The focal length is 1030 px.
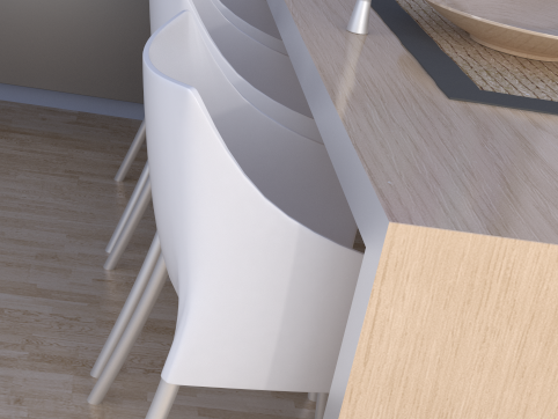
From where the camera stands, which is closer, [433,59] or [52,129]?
[433,59]

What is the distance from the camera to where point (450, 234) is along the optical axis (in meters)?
1.21

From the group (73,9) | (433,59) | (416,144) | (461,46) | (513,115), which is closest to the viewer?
(416,144)

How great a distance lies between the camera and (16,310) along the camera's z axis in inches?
88.1

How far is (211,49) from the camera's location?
1.84 meters

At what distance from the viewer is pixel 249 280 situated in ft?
4.55

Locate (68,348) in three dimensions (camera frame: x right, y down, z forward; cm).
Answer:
(-44, 29, 214)

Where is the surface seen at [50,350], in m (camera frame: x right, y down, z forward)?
(-0.48, 0.29, 2.12)

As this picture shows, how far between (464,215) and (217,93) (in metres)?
0.61

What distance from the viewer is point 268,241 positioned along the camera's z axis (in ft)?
4.49

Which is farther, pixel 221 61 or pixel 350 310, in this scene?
pixel 221 61

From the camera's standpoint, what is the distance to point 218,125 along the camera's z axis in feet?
5.77

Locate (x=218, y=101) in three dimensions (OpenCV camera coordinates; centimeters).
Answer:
(-10, -18, 174)

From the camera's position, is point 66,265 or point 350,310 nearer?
point 350,310

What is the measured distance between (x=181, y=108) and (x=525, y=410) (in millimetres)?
586

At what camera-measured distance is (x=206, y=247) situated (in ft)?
4.50

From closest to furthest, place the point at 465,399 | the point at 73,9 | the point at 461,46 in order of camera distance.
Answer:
the point at 465,399
the point at 461,46
the point at 73,9

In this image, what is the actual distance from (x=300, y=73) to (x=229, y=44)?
0.41m

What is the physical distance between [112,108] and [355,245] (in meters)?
1.10

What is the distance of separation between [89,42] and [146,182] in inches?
43.6

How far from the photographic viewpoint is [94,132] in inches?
132

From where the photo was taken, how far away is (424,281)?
1234 mm

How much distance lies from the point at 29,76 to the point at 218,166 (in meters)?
2.22
